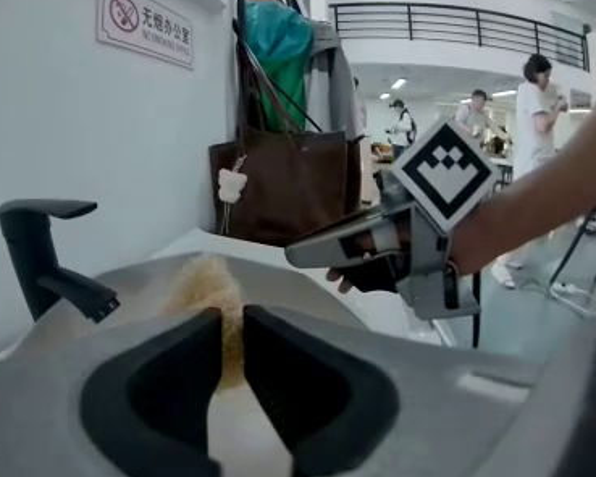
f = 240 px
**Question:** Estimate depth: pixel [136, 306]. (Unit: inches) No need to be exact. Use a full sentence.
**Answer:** Pixel [136, 306] appears at a camera distance of 9 inches.

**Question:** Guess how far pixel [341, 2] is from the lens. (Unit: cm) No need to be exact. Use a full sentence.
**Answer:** Relative to the camera, pixel [341, 2] sits at a depth of 365 centimetres.

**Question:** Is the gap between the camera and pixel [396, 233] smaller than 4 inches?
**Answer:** No.

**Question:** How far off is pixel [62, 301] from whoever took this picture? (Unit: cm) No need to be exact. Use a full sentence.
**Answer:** The distance from the camera to pixel [62, 301] is 16 centimetres.

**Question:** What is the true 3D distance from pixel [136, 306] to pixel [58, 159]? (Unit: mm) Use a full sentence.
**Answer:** The Euclidean distance from pixel [136, 306] to pixel [58, 159] measures 208 millimetres.

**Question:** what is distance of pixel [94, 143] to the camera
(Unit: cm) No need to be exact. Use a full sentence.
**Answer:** In this image, the depth of pixel [94, 143] is roughly 24 centimetres.

